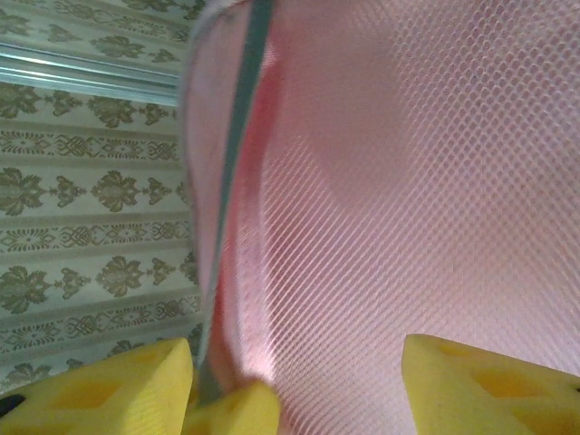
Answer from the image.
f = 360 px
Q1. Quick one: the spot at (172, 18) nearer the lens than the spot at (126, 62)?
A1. Yes

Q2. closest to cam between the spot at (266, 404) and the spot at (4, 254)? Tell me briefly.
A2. It's the spot at (266, 404).

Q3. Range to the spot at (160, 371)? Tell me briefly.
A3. Around 0.075 m.

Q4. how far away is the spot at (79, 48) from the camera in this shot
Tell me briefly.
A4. 0.499 m, roughly.

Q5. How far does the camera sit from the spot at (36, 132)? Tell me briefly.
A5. Roughly 0.518 m from the viewpoint.

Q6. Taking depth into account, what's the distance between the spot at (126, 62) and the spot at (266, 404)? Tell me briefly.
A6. Around 0.582 m.

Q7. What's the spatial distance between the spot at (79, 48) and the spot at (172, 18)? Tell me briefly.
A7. ~0.164 m

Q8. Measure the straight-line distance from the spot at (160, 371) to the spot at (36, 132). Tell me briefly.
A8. About 0.588 m apart.

